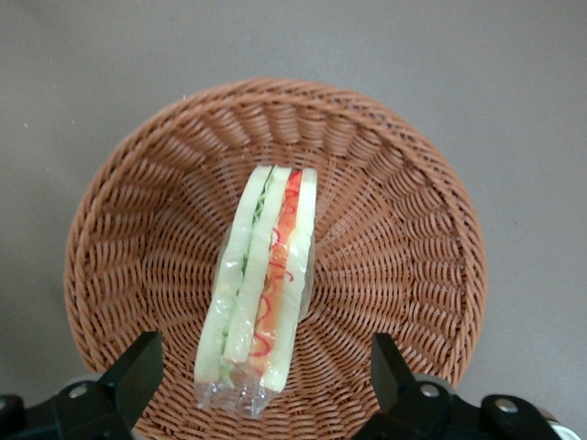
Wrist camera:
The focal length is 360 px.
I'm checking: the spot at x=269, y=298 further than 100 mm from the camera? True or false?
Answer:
true
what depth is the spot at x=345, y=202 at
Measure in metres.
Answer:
about 0.278 m
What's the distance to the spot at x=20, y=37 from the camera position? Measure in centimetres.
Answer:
about 26.5 cm
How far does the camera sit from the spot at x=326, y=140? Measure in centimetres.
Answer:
about 26.0 cm
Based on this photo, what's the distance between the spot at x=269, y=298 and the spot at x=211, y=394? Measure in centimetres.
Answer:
about 5.5 cm
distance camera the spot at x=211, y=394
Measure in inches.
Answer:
about 6.7 in
